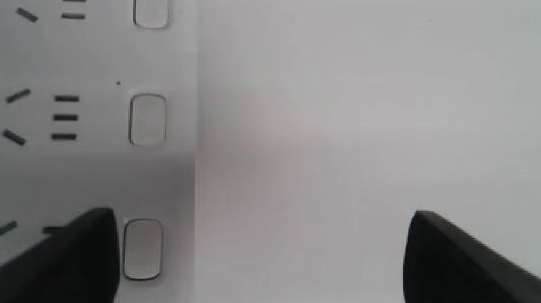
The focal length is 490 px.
<question>How far must you still advance to be level with the strip near (12, 225), in centimetres? Just the number.</question>
<answer>2.8</answer>
<question>Compared with the jaws, is the strip near (12, 225) on the left or the right?</question>
<answer>left</answer>
